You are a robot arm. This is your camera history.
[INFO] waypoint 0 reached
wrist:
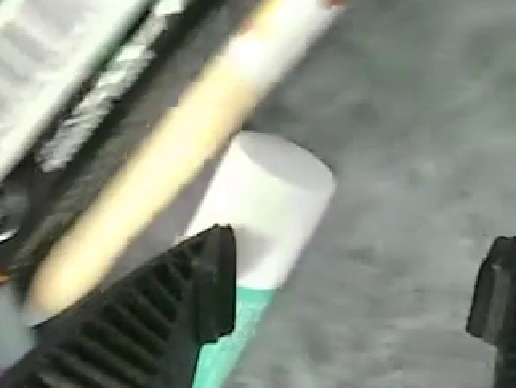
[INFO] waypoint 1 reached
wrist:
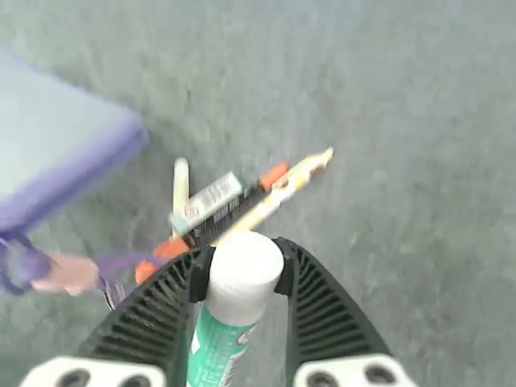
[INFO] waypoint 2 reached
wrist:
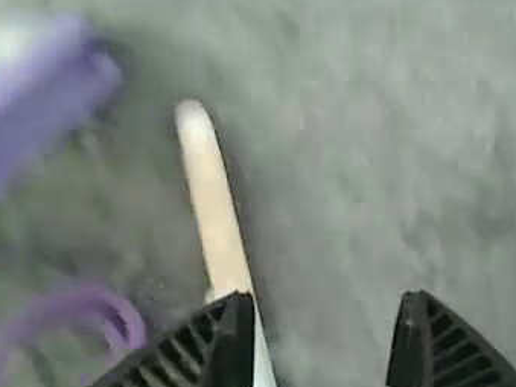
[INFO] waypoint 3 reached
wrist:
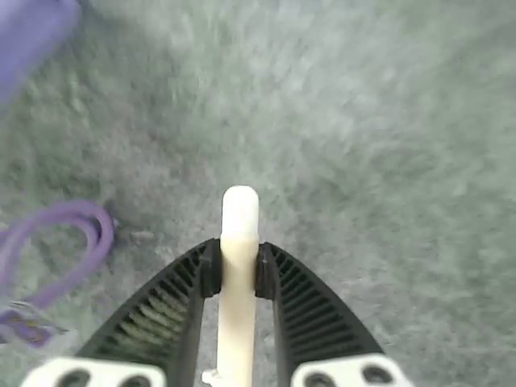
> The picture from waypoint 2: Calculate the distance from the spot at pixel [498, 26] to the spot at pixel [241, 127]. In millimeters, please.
89
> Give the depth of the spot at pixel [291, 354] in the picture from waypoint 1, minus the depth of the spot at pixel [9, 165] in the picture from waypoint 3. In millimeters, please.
-104
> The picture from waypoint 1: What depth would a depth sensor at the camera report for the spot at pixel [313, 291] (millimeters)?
105
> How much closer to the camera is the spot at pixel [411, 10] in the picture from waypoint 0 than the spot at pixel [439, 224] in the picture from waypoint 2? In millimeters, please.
83
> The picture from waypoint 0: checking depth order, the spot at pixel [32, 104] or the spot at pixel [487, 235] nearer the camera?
spot at pixel [32, 104]
